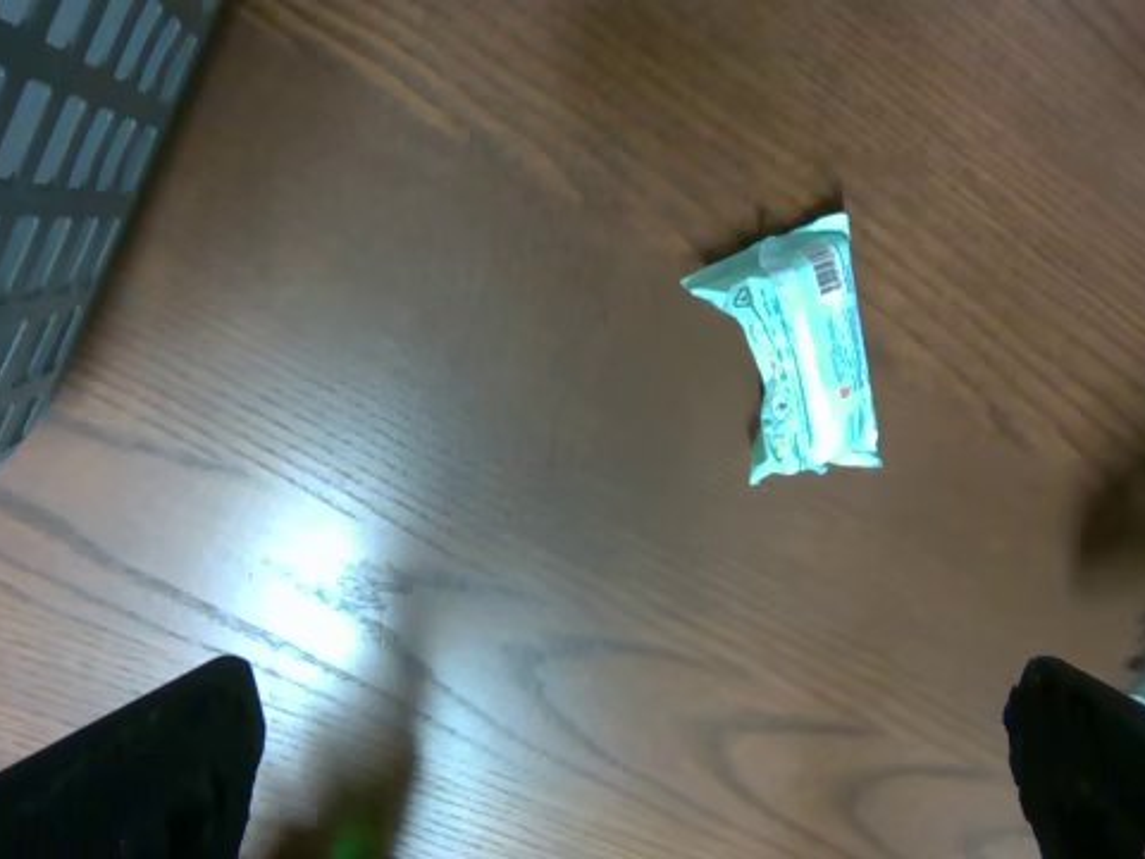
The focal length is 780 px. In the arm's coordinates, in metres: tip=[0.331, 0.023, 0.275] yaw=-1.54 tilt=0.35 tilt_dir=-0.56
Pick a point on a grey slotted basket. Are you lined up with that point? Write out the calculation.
Grey slotted basket: pixel (20, 91)
Spot straight below the gripper: (507, 401)
Gap right in the image ≈ -0.126 m
Gap up in the image ≈ 0.099 m
Image right, in the arm's axes = (cos(yaw), sin(yaw)) = (cos(-1.54), sin(-1.54)) = (0.031, -1.000)
Image up, in the arm's axes = (-sin(yaw), cos(yaw)) = (1.000, 0.031)
Move = gap right × image right + gap up × image up = -0.126 × (0.031, -1.000) + 0.099 × (1.000, 0.031) = (0.095, 0.129) m
Goal = tip + move = (0.331, 0.023) + (0.095, 0.129) = (0.426, 0.152) m
Distance to move = √(0.095² + 0.129²) = 0.160 m
Lined up (within 0.02 m)? 0.160 ≥ 0.02, so no
